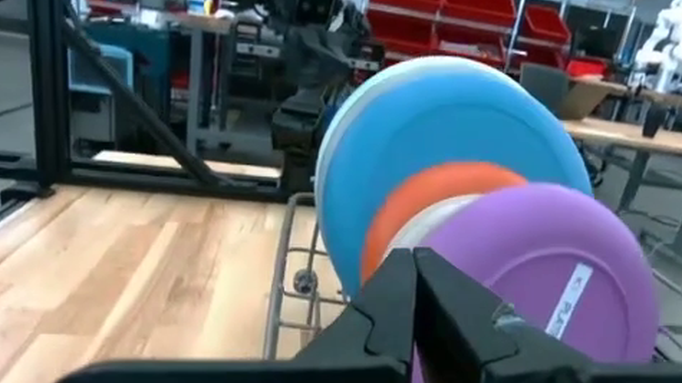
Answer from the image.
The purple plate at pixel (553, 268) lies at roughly 27 centimetres from the camera.
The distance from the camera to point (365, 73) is 56 centimetres.
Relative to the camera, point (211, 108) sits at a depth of 303 centimetres.
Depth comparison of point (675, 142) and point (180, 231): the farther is point (675, 142).
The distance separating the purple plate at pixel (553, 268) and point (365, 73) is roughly 36 centimetres.
